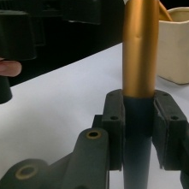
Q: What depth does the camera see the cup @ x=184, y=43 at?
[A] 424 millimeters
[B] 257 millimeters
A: B
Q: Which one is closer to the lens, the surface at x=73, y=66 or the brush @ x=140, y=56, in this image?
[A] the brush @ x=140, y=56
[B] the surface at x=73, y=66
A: A
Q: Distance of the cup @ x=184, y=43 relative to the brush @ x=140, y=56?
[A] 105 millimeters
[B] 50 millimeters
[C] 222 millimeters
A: C
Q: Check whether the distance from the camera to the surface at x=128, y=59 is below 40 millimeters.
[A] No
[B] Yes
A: A
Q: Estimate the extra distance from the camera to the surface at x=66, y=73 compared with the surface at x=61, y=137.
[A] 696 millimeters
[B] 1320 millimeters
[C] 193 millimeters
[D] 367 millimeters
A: C
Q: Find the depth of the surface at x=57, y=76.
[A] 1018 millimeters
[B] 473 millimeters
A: B
